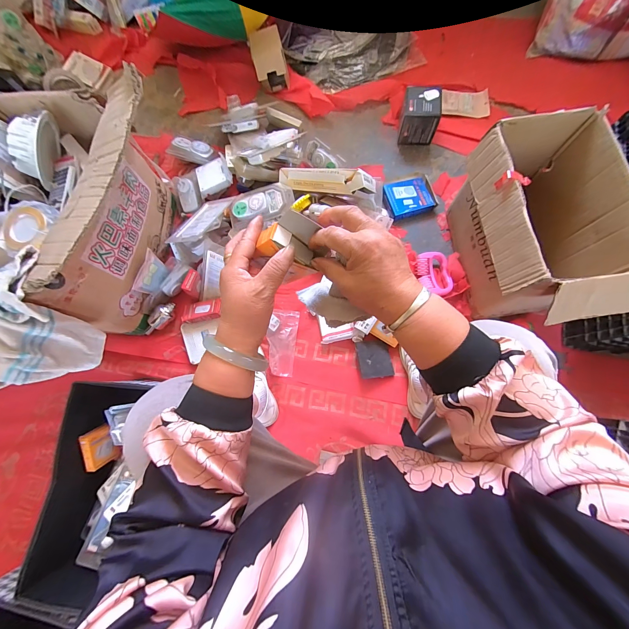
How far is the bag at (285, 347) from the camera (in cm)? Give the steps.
Edges: (285, 310), (276, 376)
Real size ≈ 18.4 cm
Size in pixels = √((285 − 276)² + (376 − 310)²) = 67 px
Focal length ≈ 280 px
Depth = focal length × real size / size in pixels = 280 × 18.4 / 67 = 76.9 cm
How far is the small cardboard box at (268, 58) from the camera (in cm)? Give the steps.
Edges: (261, 28), (277, 91)
Real size ≈ 22.6 cm
Size in pixels = √((277 − 261)² + (91 − 28)²) = 65 px
Depth = focal length × real size / size in pixels = 280 × 22.6 / 65 = 97.4 cm
